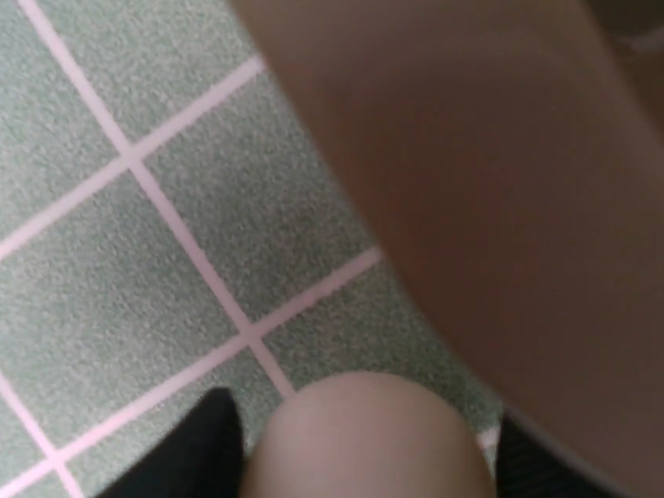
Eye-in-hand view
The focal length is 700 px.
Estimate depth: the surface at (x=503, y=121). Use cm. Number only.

10.8

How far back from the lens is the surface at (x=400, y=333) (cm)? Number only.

12.0

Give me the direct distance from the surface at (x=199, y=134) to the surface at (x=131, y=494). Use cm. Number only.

6.2

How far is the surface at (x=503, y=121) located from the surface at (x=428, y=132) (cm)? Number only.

1.2

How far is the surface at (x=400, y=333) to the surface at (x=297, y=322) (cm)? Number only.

1.8

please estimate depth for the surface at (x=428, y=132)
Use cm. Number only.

10.9

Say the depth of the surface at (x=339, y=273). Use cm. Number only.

12.0

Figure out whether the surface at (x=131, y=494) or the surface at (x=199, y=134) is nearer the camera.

surface at (x=131, y=494)

